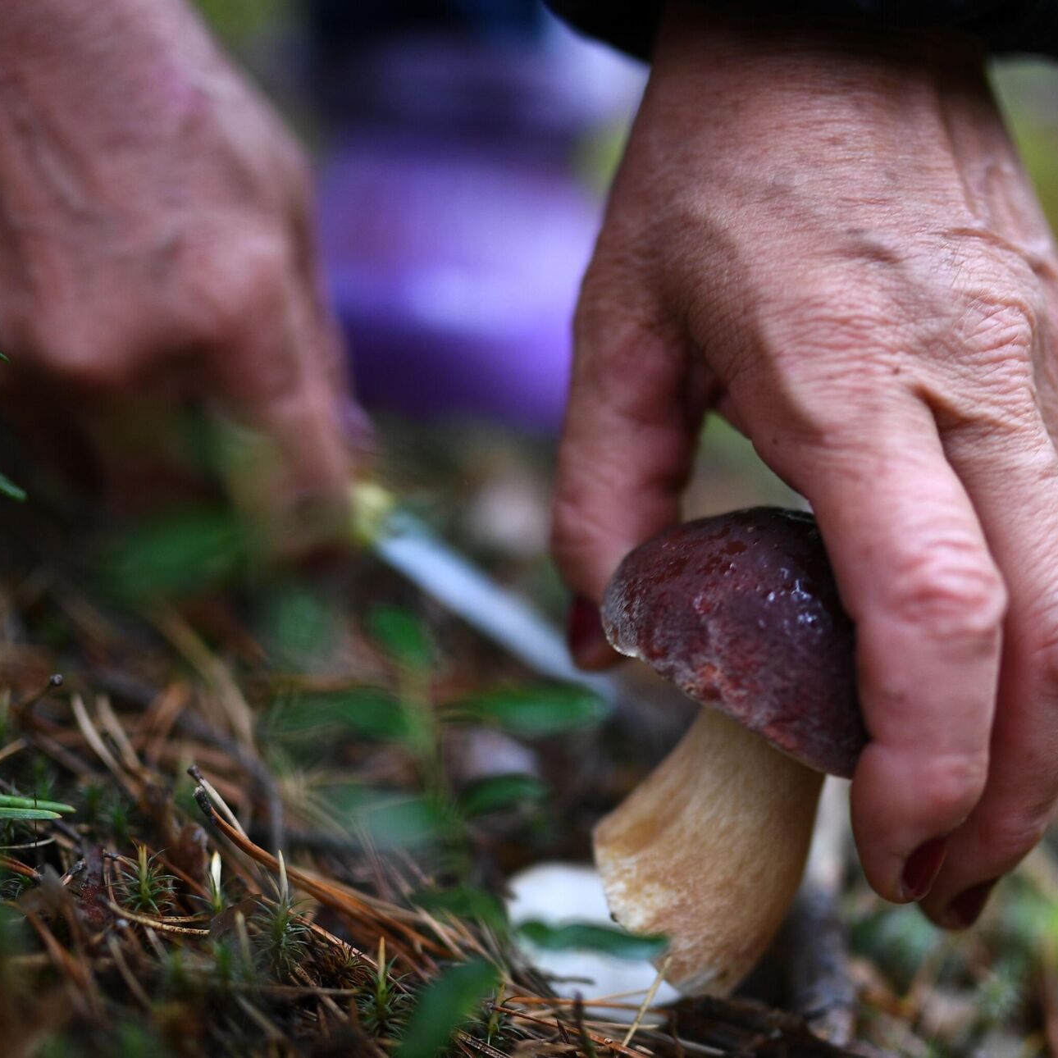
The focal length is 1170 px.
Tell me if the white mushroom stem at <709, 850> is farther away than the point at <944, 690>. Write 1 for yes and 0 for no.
1
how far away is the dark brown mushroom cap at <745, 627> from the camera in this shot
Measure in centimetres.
About 18.3 centimetres
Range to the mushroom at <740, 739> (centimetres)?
About 20.8 centimetres
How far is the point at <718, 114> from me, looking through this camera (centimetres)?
About 20.9 centimetres
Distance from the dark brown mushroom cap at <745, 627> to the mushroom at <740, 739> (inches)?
About 1.3 inches
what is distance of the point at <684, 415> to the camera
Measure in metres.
About 0.227 metres
